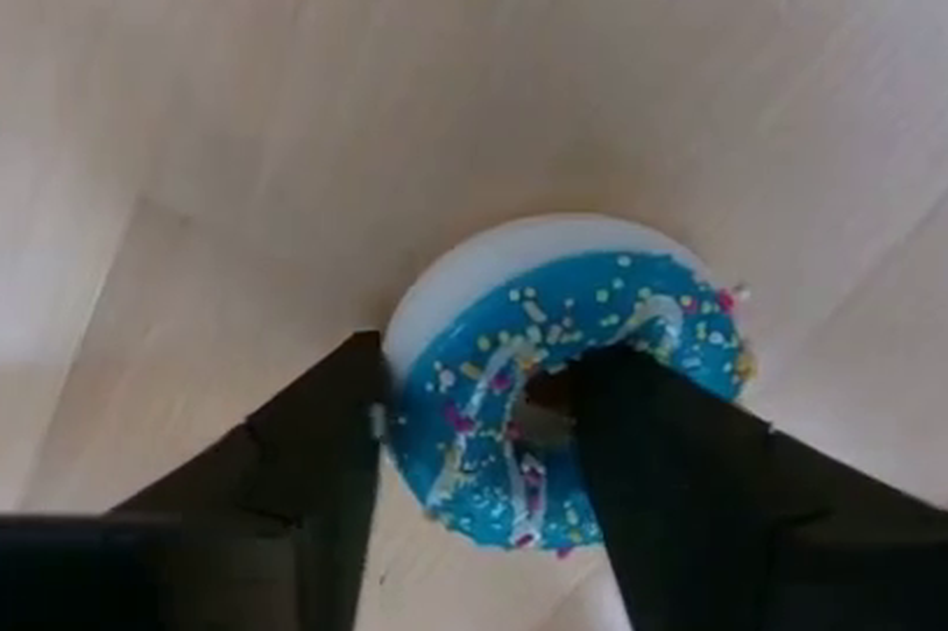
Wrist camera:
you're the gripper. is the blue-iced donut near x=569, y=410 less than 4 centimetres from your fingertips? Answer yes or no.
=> Yes
